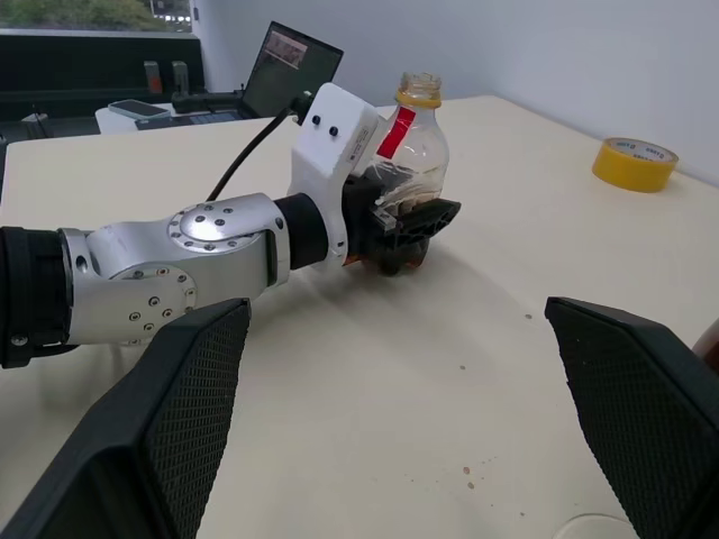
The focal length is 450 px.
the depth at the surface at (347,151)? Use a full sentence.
The surface at (347,151) is at a depth of 25.6 cm.
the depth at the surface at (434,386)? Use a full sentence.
The surface at (434,386) is at a depth of 28.4 cm.
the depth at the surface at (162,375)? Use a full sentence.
The surface at (162,375) is at a depth of 6.5 cm.
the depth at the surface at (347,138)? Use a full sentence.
The surface at (347,138) is at a depth of 25.2 cm.
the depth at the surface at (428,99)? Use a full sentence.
The surface at (428,99) is at a depth of 29.7 cm.
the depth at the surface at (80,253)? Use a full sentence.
The surface at (80,253) is at a depth of 20.7 cm.
